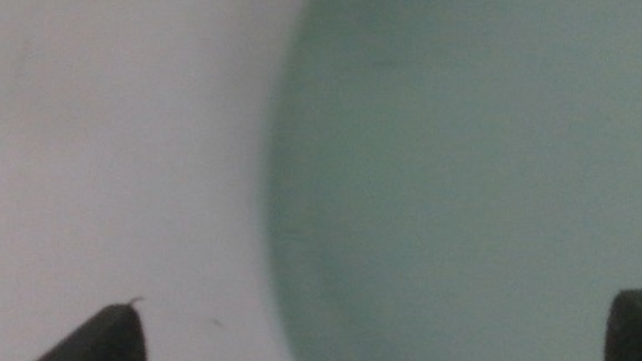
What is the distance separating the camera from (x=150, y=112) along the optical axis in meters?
0.172

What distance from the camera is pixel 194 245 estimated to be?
17.6 centimetres

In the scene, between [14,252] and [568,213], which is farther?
[568,213]

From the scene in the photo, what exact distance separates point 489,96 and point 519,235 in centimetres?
3.5

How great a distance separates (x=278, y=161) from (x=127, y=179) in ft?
0.111

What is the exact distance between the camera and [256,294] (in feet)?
0.587

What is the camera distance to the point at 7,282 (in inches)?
6.64

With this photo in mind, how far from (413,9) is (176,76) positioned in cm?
5.8

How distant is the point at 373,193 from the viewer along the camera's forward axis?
18.0 cm

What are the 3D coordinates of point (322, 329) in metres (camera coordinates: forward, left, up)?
(0.179, 0.000, -0.035)

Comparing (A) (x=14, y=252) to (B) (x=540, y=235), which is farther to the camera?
(B) (x=540, y=235)

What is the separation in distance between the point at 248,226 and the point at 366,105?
0.129 ft

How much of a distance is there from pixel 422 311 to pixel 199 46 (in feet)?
0.268

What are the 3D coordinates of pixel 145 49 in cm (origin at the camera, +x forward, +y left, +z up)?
(17.1, 3.9, 2.9)

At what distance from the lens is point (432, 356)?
186 millimetres

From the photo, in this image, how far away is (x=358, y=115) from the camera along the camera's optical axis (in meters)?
0.178

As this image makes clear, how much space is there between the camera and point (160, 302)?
17.5 cm

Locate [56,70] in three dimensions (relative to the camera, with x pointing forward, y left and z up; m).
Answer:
(0.168, 0.057, 0.024)

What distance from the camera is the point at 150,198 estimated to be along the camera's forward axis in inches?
6.82

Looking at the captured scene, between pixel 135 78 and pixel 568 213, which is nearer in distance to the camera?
pixel 135 78

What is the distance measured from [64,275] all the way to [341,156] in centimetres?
6.7
